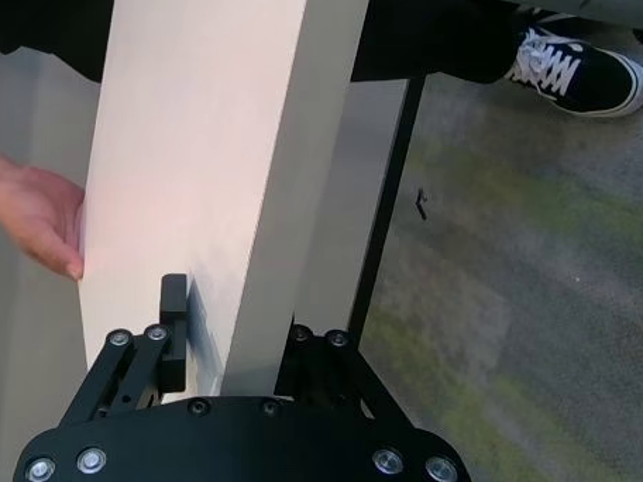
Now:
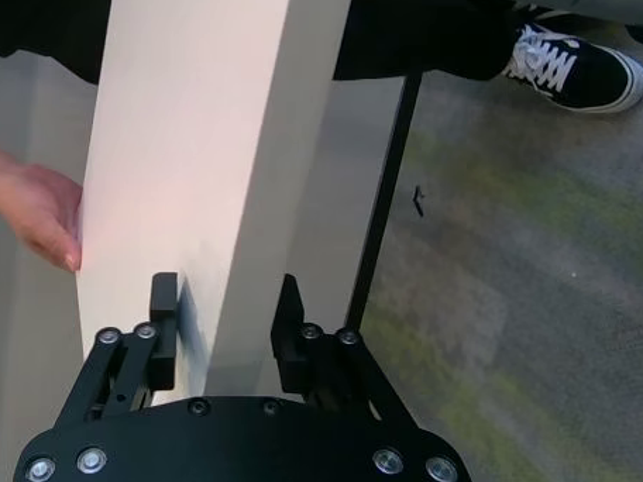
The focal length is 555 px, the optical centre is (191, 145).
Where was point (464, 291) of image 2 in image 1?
[467, 295]
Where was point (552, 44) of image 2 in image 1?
[555, 47]
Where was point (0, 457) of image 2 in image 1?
[1, 461]
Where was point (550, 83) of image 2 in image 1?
[554, 87]
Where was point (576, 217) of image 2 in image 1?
[580, 222]
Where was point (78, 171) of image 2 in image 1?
[80, 173]
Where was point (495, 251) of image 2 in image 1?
[499, 255]
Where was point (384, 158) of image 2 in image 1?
[386, 162]
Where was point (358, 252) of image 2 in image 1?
[361, 256]
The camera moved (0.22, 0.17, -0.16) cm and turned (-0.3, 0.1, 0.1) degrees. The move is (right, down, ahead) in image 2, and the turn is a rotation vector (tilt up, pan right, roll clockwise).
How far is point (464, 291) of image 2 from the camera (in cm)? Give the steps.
Same point in image 1: (467, 295)
Lens distortion: small
Without the rotation = (467, 295) rotated by (0.3, -0.1, -0.1) degrees = (466, 291)
Disparity in x = 466 - 464 = 2 px, too small to triangulate
Depth by eye: about 112.8 cm
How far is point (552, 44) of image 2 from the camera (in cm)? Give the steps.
Same point in image 1: (555, 47)
Lens distortion: small
Without the rotation = (555, 47) rotated by (0.3, -0.1, -0.1) degrees = (554, 43)
Disparity in x = 554 - 552 = 2 px, too small to triangulate
Depth by eye: about 88.9 cm
